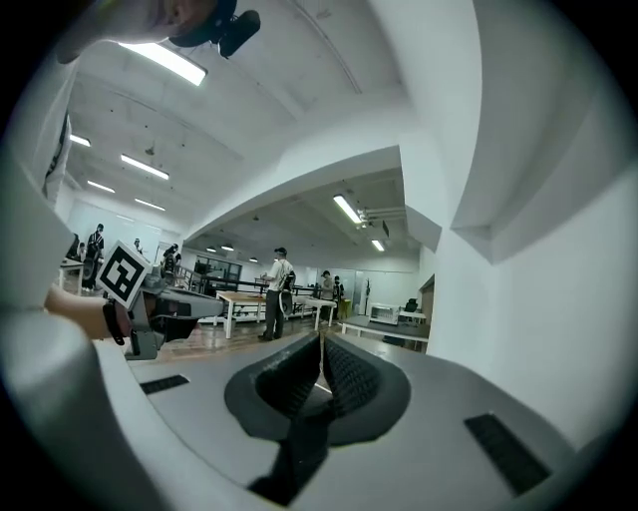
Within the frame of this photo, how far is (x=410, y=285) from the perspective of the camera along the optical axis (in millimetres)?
5272

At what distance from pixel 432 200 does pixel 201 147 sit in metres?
4.179

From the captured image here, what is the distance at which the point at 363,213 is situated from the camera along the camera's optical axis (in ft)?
10.496

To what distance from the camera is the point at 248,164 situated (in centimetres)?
244.4

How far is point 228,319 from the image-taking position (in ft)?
7.687

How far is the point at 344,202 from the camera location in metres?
2.996

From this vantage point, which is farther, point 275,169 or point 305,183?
point 275,169

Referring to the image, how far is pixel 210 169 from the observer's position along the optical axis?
3.090 metres

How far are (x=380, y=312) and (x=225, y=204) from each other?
3.396 m

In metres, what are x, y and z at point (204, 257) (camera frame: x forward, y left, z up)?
(5.611, 4.899, -0.009)

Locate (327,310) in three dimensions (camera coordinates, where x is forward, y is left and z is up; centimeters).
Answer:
(501.4, -29.9, -182.3)

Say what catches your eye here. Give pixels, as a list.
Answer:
- dark strap (294,450)

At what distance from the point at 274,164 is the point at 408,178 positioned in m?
1.733

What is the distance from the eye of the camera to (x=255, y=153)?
2.381 m

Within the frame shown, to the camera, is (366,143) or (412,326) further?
(412,326)

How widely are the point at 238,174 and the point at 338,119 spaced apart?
2.282 m

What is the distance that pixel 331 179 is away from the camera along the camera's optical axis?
1.325 metres

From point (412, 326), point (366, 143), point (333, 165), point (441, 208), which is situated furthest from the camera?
point (412, 326)
